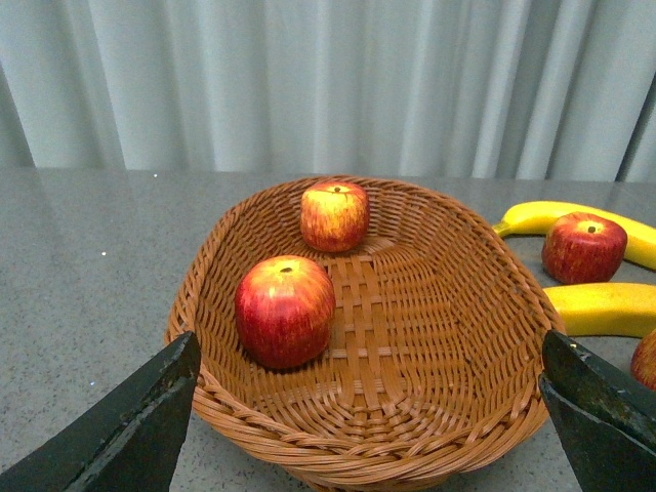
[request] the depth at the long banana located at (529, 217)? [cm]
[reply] 47.7 cm
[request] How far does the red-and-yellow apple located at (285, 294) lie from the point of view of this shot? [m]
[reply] 0.256 m
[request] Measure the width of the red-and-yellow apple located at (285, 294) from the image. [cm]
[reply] 6.5 cm
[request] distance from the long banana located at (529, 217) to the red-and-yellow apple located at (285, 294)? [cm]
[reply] 35.0 cm
